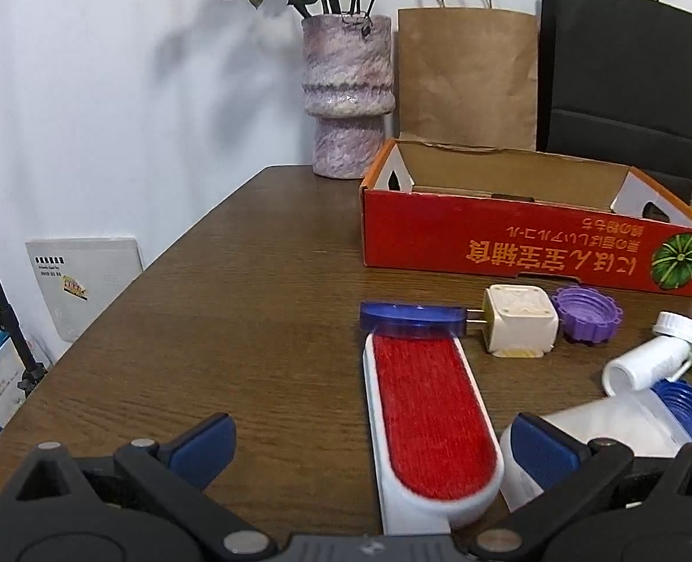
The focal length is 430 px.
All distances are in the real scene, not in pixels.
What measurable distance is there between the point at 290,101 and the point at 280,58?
79mm

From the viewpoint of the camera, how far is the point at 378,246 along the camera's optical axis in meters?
0.36

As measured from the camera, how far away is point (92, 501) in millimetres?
62

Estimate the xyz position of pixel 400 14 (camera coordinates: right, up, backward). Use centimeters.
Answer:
(7.4, 40.1, -55.5)

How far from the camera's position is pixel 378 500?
0.18m

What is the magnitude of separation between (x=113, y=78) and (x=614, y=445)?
931 mm

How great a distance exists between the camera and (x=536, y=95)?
21.11 inches

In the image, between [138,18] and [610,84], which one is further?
[138,18]

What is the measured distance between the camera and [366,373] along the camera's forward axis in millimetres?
225

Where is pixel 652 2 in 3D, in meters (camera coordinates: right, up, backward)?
(0.415, 0.405, -0.392)

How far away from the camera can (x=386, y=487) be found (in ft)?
0.52

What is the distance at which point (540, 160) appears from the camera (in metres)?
0.50

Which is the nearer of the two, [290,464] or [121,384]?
[290,464]

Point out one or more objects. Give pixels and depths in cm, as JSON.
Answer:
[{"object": "red lint brush", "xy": [431, 416], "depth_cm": 18.6}]

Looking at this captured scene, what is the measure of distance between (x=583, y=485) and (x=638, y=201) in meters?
0.51

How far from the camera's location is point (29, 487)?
0.216ft

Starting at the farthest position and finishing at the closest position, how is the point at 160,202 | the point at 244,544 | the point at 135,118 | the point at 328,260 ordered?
the point at 160,202 → the point at 135,118 → the point at 328,260 → the point at 244,544

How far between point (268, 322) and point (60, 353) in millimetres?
1202
